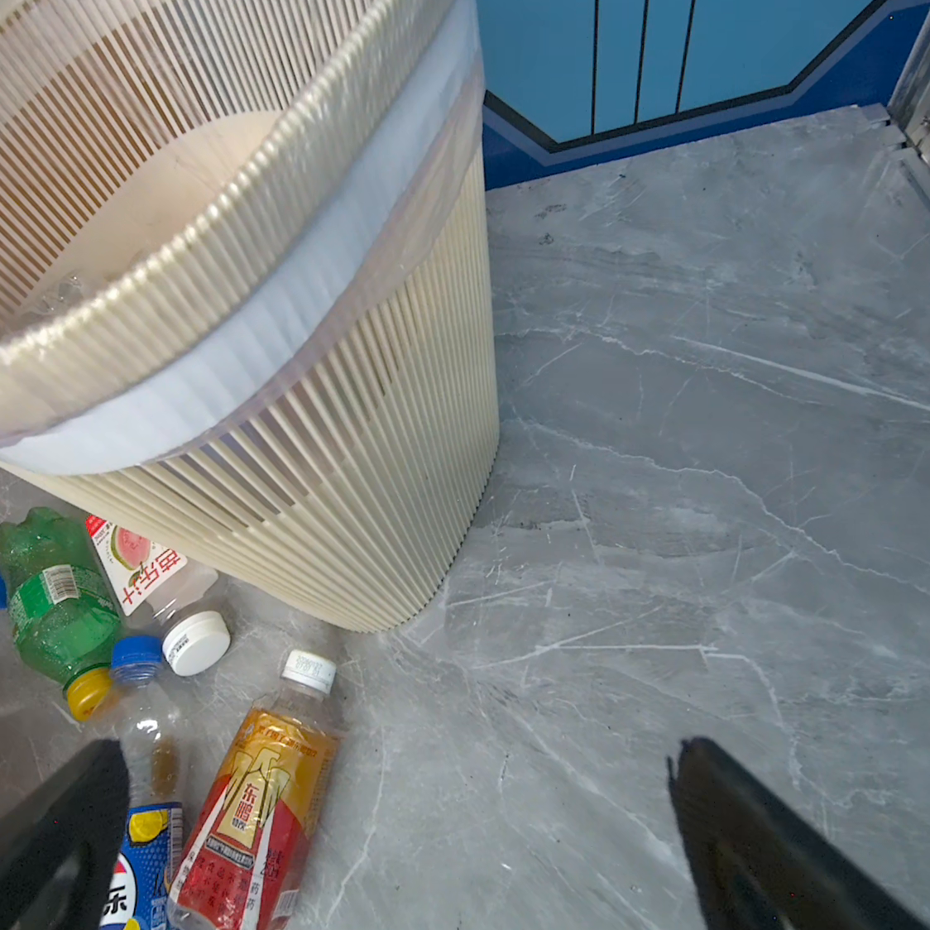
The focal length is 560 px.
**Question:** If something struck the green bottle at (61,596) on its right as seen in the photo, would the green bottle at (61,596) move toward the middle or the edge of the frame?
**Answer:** the edge

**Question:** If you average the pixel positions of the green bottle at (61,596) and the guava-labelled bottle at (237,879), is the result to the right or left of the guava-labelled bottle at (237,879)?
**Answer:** left

